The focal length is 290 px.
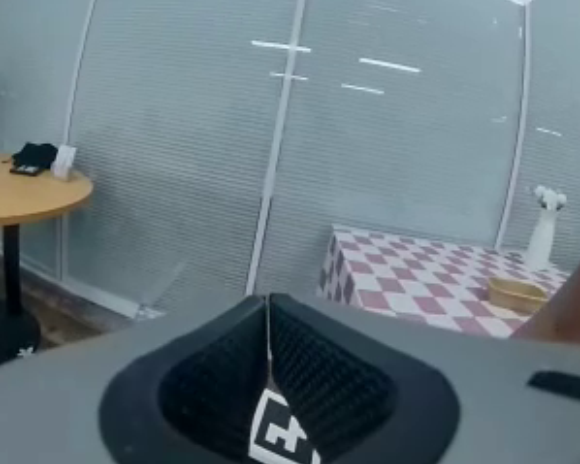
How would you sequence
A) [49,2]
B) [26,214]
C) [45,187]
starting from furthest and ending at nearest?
[49,2] > [45,187] > [26,214]

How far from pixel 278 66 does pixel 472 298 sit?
104.9 cm

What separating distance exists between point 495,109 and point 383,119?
1.740 ft

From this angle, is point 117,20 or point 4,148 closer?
point 117,20

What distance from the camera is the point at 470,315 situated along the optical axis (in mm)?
633

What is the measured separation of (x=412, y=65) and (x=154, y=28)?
117.3 cm

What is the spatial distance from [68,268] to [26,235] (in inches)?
14.40

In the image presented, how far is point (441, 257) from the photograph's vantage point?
3.354 feet

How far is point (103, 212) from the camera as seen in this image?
1.299m

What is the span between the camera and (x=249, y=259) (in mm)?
1320

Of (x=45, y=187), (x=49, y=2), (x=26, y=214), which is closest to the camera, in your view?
(x=26, y=214)

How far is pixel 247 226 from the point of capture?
4.178 ft

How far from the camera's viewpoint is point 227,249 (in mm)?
1311

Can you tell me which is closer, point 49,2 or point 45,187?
point 45,187

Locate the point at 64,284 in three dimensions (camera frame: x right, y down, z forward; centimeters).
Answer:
(-125.4, 37.1, 144.2)

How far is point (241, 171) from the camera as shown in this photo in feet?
3.947

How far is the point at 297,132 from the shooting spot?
3.772ft

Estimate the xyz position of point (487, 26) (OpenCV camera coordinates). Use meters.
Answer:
(0.920, -0.839, 0.963)

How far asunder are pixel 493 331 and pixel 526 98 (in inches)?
43.75

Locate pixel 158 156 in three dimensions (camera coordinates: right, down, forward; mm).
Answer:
(-592, -319, 1198)

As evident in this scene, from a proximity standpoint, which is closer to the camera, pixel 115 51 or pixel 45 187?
pixel 45 187

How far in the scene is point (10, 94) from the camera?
1.127m

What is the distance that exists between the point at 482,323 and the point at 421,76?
0.959 metres
